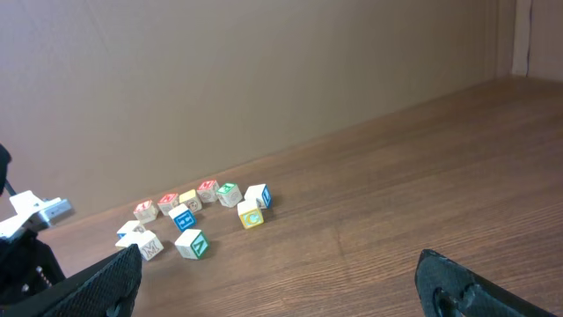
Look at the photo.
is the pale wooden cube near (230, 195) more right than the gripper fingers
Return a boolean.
false
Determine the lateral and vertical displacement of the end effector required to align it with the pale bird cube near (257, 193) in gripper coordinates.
left: 0.036 m, down: 0.168 m
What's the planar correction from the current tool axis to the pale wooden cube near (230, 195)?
left: 0.086 m, down: 0.191 m
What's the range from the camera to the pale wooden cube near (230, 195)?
0.491 m
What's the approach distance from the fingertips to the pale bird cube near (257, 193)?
0.316 m
